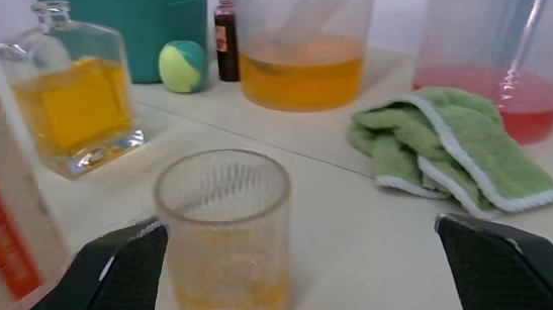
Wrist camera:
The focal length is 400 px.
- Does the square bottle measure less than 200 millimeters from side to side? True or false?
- True.
